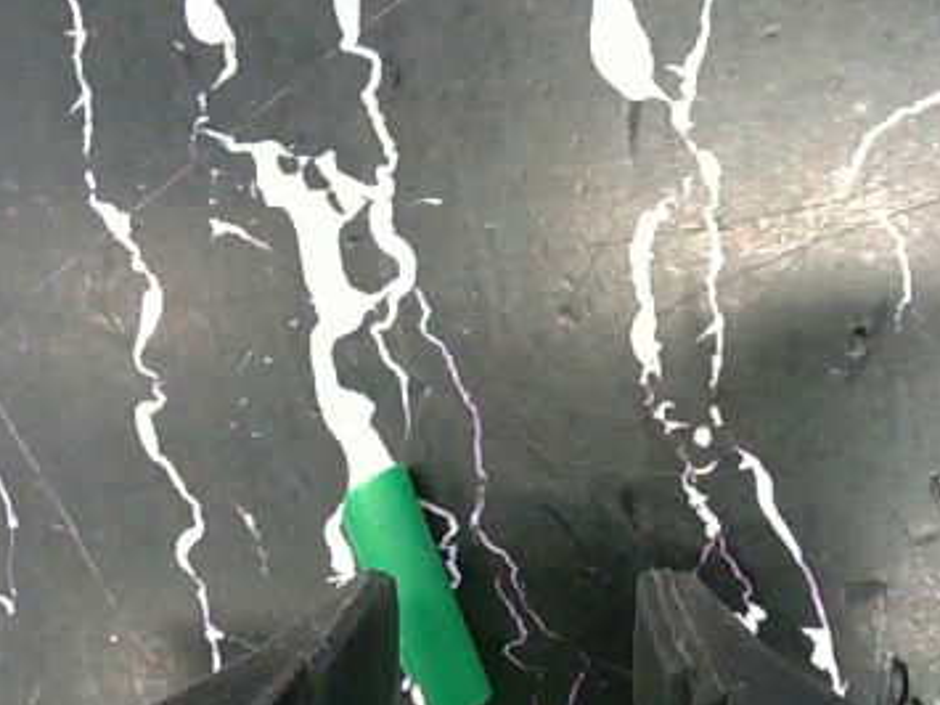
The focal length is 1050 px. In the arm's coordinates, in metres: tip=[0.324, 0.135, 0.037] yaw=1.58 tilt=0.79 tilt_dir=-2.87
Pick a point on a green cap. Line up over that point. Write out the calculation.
Green cap: pixel (417, 592)
Where the gripper would land: (554, 556)
Error right in the picture ≈ -0.020 m
Error up in the picture ≈ -0.005 m
Picture right, in the arm's axes = (cos(yaw), sin(yaw)) = (cos(1.58), sin(1.58)) = (-0.009, 1.000)
Picture up, in the arm's axes = (-sin(yaw), cos(yaw)) = (-1.000, -0.009)
Move = error right × picture right + error up × picture up = -0.020 × (-0.009, 1.000) + (-0.005) × (-1.000, -0.009) = (0.005, -0.020) m
New position = tip + move = (0.324, 0.135) + (0.005, -0.020) = (0.329, 0.115) m
Length of the move = √(0.005² + (-0.020)²) = 0.021 m
Lined up already (within 0.02 m)? 0.021 ≥ 0.02, so no
